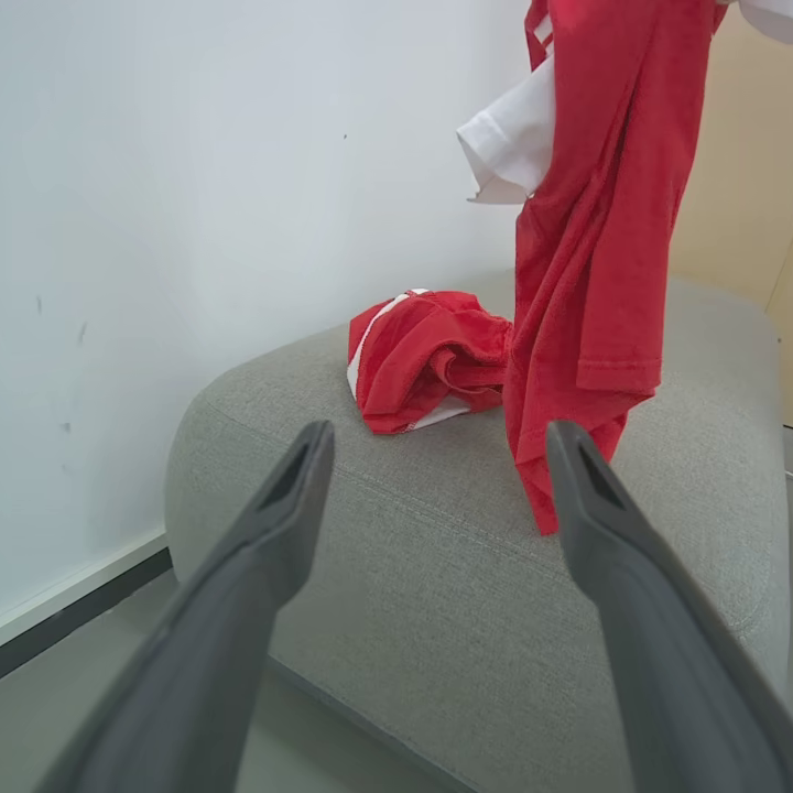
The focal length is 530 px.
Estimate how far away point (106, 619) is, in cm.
61.1
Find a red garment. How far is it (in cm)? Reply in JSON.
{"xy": [633, 42], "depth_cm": 23.1}
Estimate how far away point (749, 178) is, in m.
1.406
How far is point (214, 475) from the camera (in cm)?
47.0
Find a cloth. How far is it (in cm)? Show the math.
Pixel: (427, 343)
Opposite edges: (411, 290), (447, 418)
Size in the image = sqrt((447 - 411)^2 + (418 - 290)^2) = 133 px
Actual size: about 11.2 cm
Depth = focal length * actual size / size in the image = 530 * 11.2 / 133 = 44.6 cm
